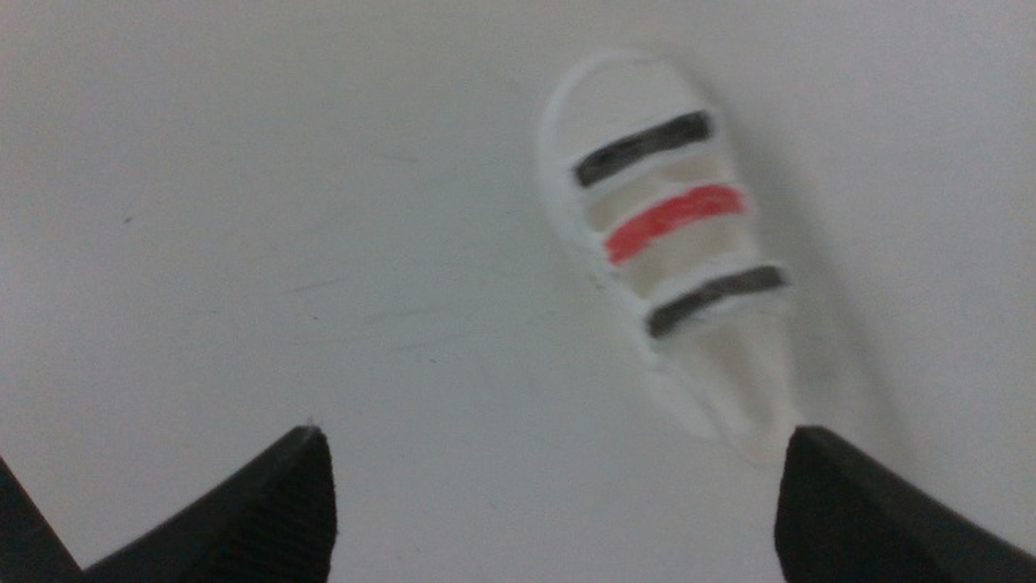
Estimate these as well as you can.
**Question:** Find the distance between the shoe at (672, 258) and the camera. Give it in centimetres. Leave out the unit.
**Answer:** 19.7

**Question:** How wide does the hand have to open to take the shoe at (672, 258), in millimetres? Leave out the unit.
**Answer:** 45

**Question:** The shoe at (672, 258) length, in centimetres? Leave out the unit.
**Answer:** 12.6

